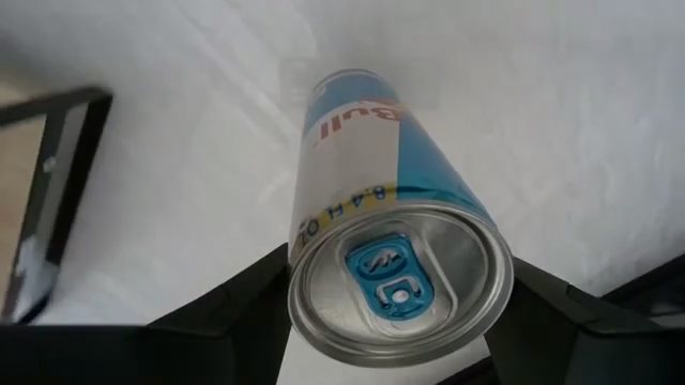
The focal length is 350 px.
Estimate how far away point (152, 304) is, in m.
0.274
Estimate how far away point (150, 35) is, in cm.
18.9
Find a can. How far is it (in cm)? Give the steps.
Location: (400, 256)
Edges: (293, 216), (492, 220)
Size in the image = sqrt((492 - 293)^2 + (220 - 216)^2) = 199 px
Real size ≈ 4.7 cm
Distance = focal length * real size / size in the image = 350 * 4.7 / 199 = 8.3 cm
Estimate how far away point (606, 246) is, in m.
0.243
